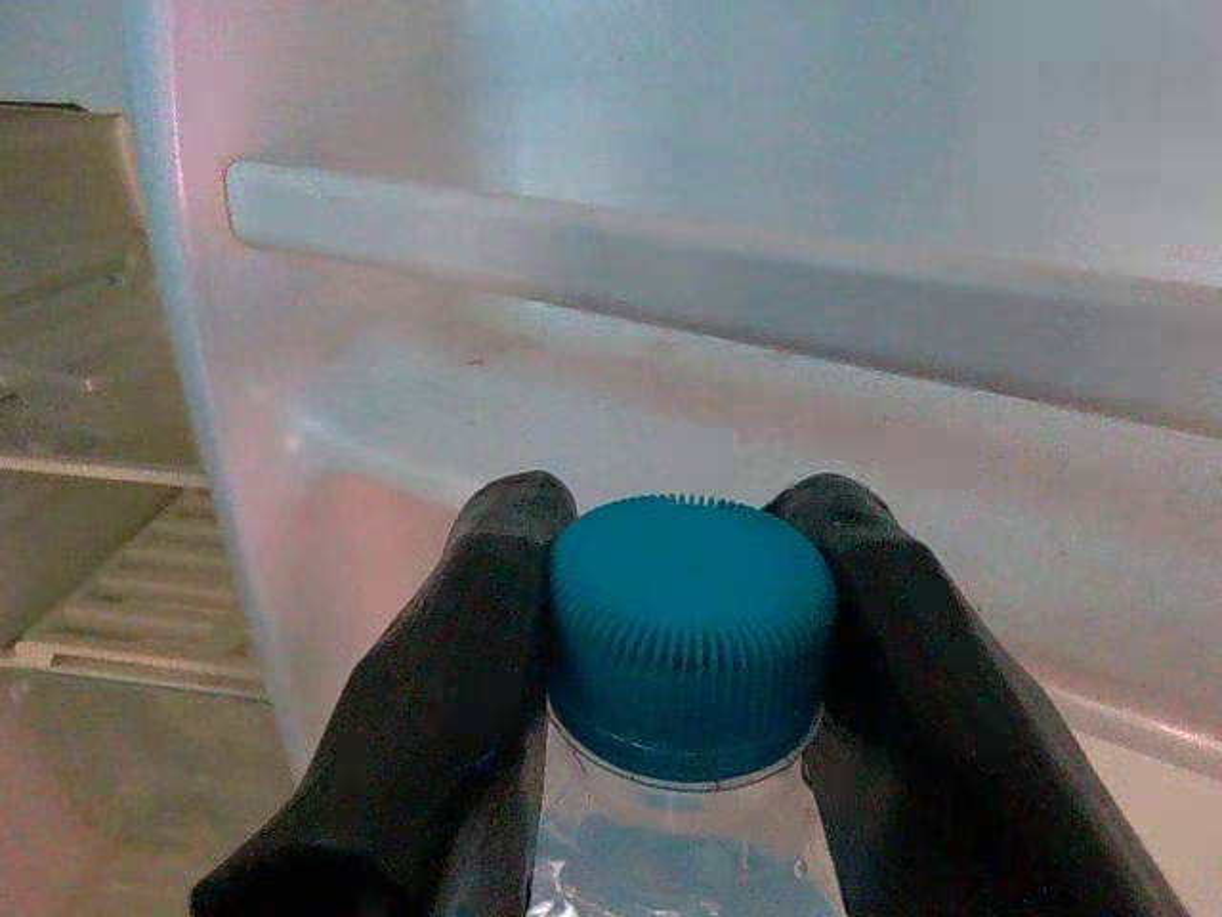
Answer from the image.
**Question:** Teleop here, how wide is the blue ribbed cap so I can set the jaws (mm)?
**Answer:** 24 millimetres

